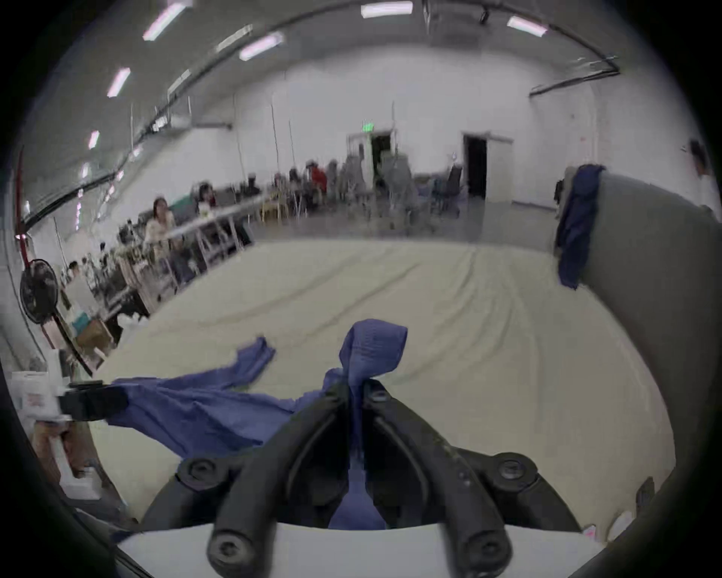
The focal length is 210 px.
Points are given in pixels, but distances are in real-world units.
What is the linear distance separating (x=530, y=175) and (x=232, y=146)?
436.65 inches

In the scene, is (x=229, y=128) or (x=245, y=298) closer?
(x=245, y=298)

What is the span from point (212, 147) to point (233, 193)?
8.41 meters

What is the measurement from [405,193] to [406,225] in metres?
0.73

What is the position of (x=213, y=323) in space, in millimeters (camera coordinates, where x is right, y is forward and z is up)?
(-517, 628, -121)

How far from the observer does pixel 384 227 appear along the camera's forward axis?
3.28 m

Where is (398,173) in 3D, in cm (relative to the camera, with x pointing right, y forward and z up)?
(46.7, 241.1, 145.4)

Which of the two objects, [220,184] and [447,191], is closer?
[447,191]

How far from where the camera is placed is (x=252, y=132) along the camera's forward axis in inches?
237.05

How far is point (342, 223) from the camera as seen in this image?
3793 millimetres

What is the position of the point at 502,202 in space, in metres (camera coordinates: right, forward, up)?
(4.581, 5.558, 2.804)

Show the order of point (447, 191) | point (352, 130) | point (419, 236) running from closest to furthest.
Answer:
point (419, 236)
point (447, 191)
point (352, 130)

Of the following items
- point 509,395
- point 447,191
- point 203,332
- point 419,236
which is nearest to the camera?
point 509,395

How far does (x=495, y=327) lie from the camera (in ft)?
1.66

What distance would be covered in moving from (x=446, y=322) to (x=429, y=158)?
6719mm

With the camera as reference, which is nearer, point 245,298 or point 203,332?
point 203,332

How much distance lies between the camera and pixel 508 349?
435mm

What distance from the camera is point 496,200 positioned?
5.61 m

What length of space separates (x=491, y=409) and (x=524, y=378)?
12.1 centimetres

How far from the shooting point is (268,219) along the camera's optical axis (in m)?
5.15

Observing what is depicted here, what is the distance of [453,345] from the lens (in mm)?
477

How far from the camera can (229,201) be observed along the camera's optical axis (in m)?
2.13

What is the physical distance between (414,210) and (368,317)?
2576 millimetres
